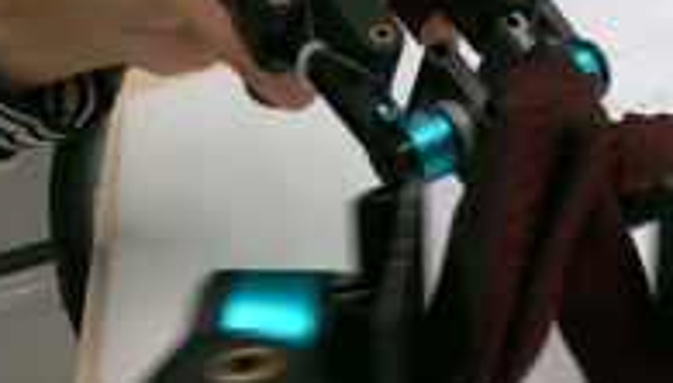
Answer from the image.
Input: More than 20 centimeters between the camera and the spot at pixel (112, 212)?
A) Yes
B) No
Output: A
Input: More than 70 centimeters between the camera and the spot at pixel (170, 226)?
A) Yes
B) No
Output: B
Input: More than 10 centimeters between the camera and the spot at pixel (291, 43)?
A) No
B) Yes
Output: B
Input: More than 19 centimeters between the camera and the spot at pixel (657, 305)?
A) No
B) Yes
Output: A
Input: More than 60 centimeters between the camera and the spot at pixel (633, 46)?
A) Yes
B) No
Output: B
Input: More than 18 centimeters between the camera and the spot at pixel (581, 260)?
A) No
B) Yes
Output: A
